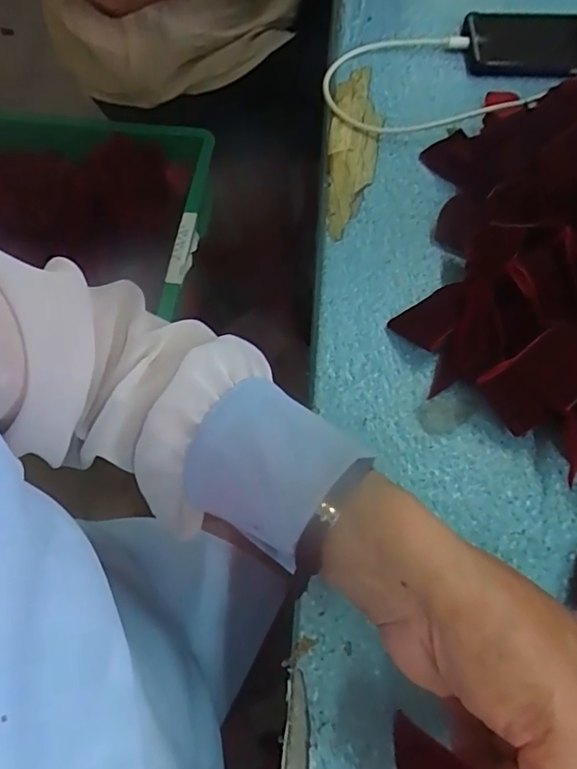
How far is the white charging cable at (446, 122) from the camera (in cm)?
44.9
